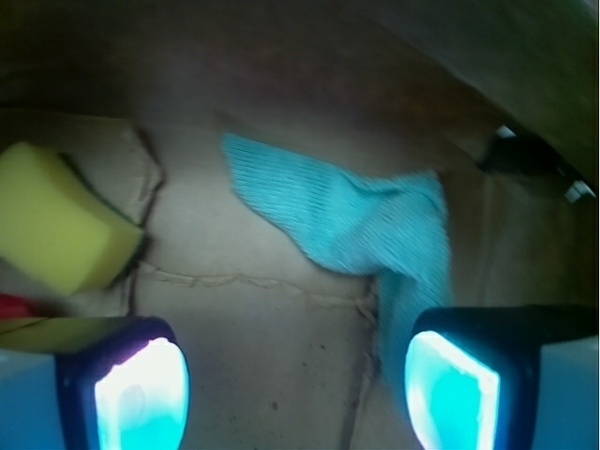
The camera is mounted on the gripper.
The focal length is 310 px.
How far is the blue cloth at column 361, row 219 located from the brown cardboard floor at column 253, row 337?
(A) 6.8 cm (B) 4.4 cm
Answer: A
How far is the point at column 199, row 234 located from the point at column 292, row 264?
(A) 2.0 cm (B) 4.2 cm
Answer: B
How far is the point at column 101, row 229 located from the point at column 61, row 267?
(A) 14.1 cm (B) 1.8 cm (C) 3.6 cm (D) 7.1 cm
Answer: B
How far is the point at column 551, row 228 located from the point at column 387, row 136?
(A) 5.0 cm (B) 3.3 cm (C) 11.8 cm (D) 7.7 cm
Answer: D
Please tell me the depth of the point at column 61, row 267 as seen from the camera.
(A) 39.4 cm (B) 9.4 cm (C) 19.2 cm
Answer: B
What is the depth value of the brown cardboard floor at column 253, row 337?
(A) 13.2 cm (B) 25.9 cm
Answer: A
